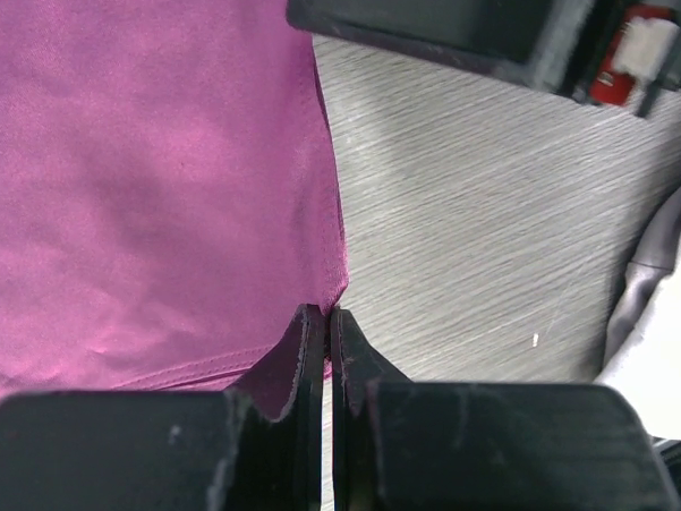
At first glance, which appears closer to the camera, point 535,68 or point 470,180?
point 535,68

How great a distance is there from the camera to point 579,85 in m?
0.103

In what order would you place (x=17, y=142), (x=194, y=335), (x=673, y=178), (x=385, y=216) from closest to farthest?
(x=17, y=142) → (x=194, y=335) → (x=385, y=216) → (x=673, y=178)

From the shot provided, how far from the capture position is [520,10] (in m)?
0.088

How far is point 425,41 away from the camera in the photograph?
104 millimetres

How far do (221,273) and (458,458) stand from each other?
0.127m

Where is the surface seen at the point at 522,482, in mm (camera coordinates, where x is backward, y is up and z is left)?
(-29, -15, -12)

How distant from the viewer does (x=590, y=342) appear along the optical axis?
0.262 meters

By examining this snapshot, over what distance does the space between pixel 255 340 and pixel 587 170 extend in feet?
0.586

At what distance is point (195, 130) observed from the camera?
0.438 ft

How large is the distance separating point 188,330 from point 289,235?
0.161 ft

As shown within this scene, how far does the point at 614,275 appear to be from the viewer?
24.9 centimetres

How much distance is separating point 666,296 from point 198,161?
0.236m

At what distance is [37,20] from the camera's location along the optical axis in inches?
4.72

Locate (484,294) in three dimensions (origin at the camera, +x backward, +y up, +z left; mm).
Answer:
(-227, -20, -73)

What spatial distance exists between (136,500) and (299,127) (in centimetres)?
12.7

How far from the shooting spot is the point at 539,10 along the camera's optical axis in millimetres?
84

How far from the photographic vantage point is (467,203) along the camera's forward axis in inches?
8.11

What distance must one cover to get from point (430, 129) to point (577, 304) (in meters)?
0.138

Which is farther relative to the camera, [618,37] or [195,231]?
[195,231]

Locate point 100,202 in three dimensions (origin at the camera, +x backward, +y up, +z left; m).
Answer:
(-0.135, 0.016, 0.074)

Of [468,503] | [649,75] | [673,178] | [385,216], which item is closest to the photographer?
[468,503]

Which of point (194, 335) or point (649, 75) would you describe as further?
point (194, 335)
